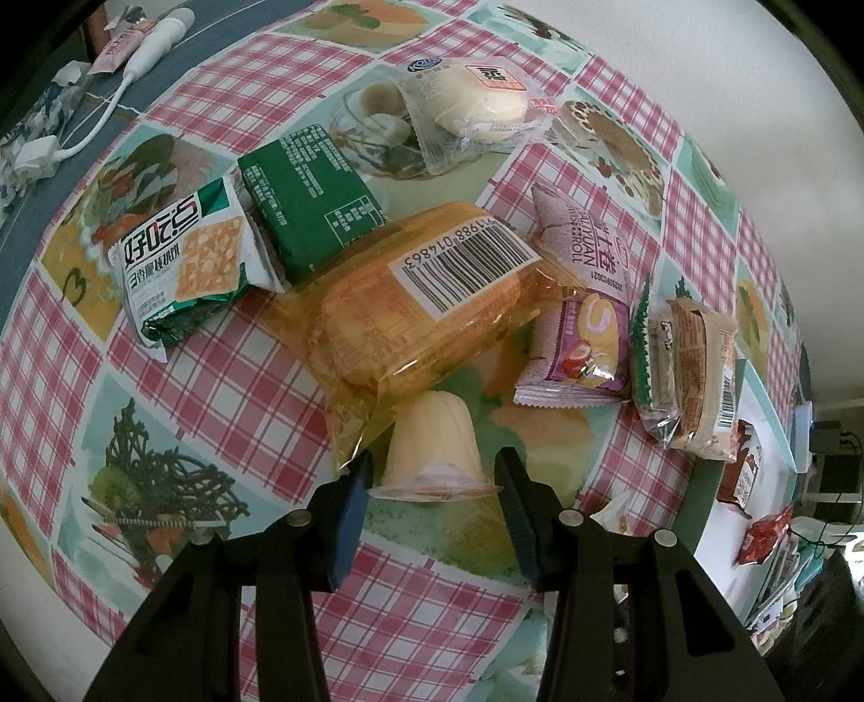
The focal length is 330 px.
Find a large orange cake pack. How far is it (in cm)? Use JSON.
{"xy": [427, 303], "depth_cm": 9.6}
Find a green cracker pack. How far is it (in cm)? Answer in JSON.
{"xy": [187, 265], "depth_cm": 9.3}
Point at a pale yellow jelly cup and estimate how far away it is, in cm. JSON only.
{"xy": [432, 449], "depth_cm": 10.5}
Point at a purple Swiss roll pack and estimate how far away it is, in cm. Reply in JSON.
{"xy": [581, 308], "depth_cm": 12.2}
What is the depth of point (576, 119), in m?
0.186
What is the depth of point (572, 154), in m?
0.178
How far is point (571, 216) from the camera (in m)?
0.133
